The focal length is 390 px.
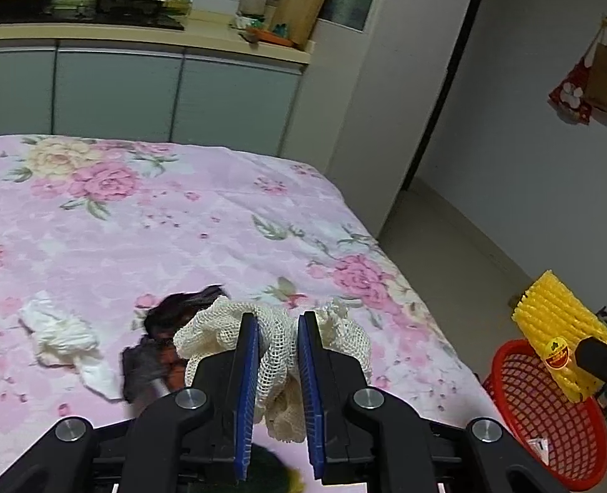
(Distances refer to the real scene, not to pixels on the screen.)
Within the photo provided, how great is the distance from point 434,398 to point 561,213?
1911 mm

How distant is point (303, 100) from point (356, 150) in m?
0.245

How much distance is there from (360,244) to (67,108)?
2.974ft

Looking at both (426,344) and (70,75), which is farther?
(70,75)

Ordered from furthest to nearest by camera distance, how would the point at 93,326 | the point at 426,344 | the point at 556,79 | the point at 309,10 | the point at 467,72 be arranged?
the point at 467,72 > the point at 556,79 > the point at 309,10 > the point at 426,344 > the point at 93,326

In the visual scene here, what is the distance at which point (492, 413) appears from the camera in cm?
28.4

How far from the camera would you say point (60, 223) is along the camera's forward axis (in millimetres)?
308

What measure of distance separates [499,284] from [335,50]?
152.6cm

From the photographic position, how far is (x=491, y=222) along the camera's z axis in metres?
2.102

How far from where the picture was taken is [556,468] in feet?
1.135

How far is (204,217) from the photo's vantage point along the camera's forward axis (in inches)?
15.14

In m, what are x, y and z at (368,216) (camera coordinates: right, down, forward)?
(0.218, -0.099, 1.273)

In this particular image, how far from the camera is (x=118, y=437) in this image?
0.065 meters

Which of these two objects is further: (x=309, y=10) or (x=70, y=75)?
(x=309, y=10)

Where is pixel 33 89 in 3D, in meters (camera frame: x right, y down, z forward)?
(-0.715, -0.419, 0.779)

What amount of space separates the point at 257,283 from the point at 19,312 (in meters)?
0.199

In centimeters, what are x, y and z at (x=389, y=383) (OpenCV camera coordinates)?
(6.8, 10.7, 28.2)

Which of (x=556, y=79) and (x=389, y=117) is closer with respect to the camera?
(x=389, y=117)

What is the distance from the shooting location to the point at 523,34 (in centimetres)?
168.1

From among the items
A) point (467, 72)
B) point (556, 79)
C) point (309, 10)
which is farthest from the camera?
point (467, 72)

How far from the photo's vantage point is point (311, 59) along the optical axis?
3.567 ft

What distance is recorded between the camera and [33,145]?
38.0 centimetres

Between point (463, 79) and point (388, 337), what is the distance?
232.4 cm
